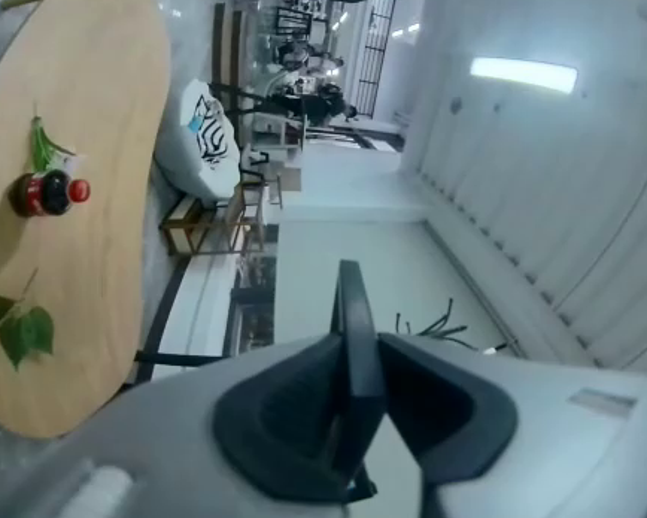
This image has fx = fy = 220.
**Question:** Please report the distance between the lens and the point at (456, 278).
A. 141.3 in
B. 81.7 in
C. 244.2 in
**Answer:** B

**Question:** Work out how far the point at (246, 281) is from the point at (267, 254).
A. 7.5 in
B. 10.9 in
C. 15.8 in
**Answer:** C

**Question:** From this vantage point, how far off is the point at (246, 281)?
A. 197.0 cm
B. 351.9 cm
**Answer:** A

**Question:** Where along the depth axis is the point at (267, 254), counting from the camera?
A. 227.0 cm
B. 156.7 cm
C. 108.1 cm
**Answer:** A

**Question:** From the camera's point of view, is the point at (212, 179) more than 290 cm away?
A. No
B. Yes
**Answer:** A

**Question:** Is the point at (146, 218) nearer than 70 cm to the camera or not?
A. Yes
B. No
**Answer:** B

